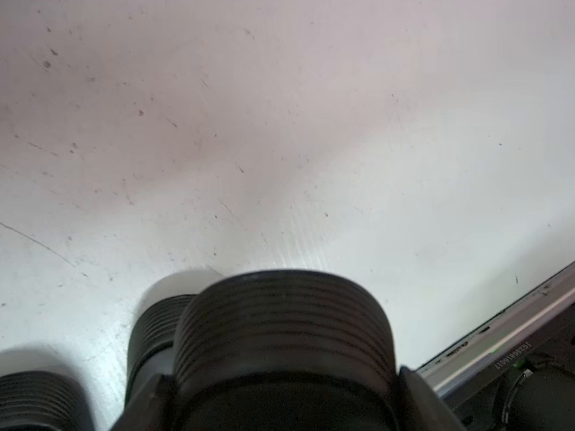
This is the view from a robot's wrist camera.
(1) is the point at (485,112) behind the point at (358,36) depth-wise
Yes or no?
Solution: Yes.
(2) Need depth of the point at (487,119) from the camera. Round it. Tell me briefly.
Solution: Looks like 25 centimeters.
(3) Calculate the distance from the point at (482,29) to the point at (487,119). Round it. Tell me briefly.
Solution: Best guess: 5 centimeters.
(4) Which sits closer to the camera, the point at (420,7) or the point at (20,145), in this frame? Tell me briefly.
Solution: Should be the point at (20,145).
